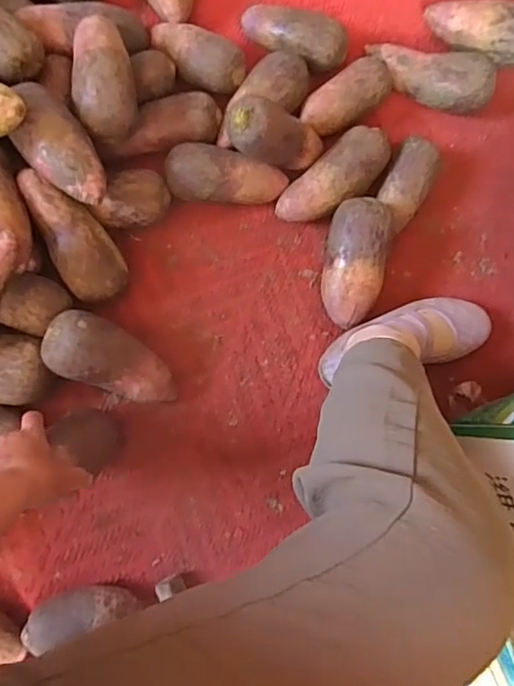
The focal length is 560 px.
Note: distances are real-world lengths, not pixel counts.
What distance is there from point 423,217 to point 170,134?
0.371 m

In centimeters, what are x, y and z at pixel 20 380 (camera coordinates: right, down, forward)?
(-27.0, 4.2, 63.6)

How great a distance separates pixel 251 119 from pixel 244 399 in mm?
349

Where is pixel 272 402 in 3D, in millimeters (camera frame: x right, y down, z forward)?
(20, 77, 742)

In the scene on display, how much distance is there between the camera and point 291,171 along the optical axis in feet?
2.412

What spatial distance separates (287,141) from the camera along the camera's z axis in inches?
26.28

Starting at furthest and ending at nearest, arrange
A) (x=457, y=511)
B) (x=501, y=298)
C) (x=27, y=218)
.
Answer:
(x=501, y=298)
(x=27, y=218)
(x=457, y=511)

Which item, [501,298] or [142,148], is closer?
[142,148]

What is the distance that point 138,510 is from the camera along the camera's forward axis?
0.710 metres

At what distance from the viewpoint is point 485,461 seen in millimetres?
526

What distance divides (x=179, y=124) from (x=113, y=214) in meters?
0.145

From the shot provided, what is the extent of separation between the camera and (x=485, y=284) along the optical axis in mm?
789

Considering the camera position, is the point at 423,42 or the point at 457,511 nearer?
the point at 457,511

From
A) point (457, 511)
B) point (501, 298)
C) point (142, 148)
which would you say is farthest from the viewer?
point (501, 298)

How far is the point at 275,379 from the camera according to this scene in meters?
0.744

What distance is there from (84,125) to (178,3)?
23.9 centimetres

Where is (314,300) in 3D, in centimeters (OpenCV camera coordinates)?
(7.8, -5.9, 75.9)

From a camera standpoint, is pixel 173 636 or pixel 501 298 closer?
pixel 173 636

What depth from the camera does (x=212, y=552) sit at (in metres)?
0.715

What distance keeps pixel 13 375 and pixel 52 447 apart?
0.354 ft

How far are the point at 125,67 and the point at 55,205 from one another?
0.183 metres

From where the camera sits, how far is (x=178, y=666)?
12.89 inches

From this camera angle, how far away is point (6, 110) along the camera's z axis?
557mm
